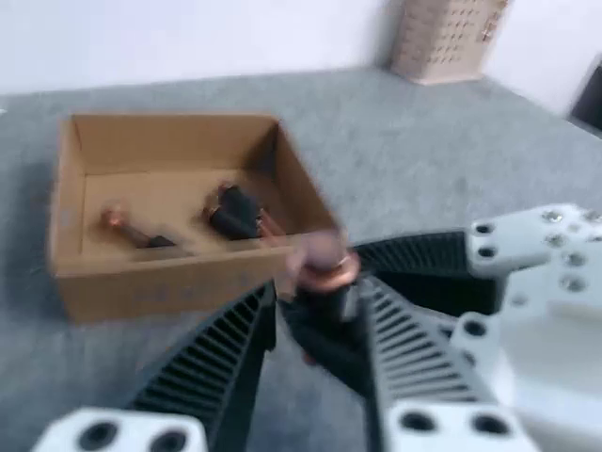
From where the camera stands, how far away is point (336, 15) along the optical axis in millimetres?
551

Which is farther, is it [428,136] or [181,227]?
[428,136]

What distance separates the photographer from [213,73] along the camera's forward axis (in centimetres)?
51.0

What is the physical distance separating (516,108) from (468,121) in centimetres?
10.2

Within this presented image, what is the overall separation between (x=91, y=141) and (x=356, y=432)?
0.265 m

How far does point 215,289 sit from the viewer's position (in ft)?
0.812

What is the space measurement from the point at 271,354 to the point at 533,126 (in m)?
0.447

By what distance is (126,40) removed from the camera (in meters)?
0.429

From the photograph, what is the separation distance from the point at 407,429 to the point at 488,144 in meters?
0.440

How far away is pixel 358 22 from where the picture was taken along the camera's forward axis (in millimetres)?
577

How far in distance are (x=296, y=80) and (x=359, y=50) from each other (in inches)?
7.22

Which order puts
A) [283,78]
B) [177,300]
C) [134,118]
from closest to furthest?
[177,300] < [134,118] < [283,78]

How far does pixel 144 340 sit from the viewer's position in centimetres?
22.4

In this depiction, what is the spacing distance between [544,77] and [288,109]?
2.808 feet

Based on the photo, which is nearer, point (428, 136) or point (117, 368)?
point (117, 368)

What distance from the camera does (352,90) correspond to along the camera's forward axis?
1.600 feet

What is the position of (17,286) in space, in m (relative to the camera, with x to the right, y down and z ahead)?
(-0.155, 0.033, 0.233)

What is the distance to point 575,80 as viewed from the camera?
1.112 meters

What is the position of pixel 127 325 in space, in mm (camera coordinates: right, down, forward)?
(-93, 53, 229)

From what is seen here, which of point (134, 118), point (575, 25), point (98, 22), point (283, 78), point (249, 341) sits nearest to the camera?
point (249, 341)

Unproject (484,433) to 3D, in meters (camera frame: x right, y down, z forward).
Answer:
(0.031, 0.035, 0.073)

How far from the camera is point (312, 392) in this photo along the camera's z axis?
0.221m
